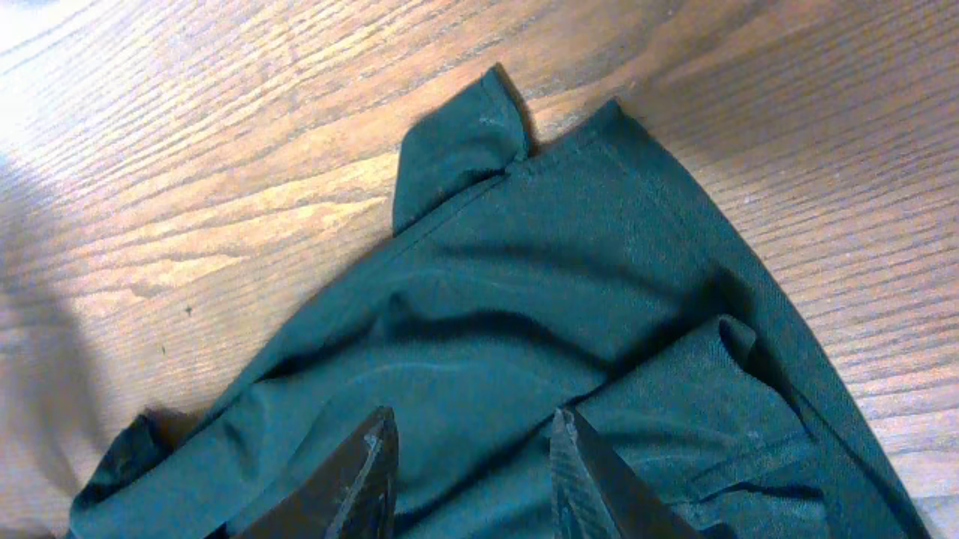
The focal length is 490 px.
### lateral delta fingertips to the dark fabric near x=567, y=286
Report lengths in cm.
right 4.0 centimetres

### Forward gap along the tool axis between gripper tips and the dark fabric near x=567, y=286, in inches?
4.9 inches

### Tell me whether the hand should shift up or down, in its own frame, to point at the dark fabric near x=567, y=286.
down

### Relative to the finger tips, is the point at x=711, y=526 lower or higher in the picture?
lower

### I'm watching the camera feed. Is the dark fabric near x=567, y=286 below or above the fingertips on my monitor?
above

